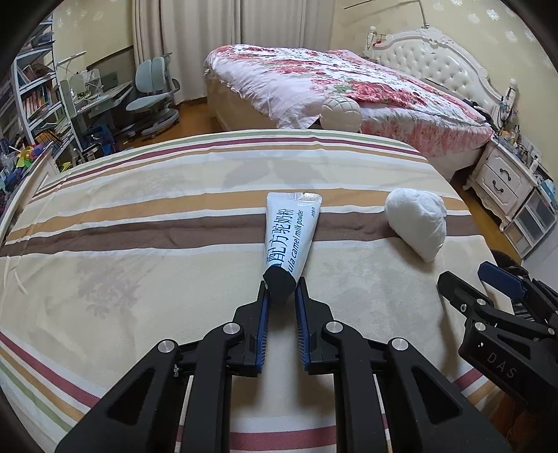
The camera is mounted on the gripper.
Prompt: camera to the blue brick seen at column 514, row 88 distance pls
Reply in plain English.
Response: There isn't a blue brick in this view.

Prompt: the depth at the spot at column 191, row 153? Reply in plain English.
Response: Looks like 23.5 cm.

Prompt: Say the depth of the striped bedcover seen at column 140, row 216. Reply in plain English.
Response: It's 16.7 cm away.

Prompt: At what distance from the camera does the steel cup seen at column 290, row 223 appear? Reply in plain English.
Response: I don't see the steel cup anywhere in the frame.

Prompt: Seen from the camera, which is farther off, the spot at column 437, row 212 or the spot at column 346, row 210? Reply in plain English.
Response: The spot at column 346, row 210 is the more distant one.

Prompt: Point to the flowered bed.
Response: column 349, row 84

